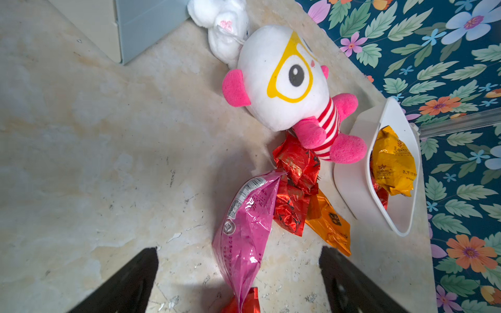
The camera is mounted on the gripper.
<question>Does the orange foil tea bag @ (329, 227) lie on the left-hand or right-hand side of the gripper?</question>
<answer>right</answer>
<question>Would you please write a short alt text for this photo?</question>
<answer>A plush toy, shiny foil packets and a white container sit on a pale surface beside a floral-patterned background.</answer>
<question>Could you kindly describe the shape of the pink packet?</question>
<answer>The pink packet is long and narrow, tapering towards its lower end.</answer>
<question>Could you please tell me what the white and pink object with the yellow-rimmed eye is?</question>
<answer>It is a plush toy.</answer>
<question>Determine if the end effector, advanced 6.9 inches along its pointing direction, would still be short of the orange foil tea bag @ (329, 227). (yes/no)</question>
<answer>no</answer>
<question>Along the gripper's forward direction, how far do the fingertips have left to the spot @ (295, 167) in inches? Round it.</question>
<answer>6 inches</answer>
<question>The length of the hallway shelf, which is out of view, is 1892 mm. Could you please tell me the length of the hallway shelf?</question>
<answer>The hallway shelf is 1892 mm long.</answer>
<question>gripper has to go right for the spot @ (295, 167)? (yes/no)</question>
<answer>yes</answer>
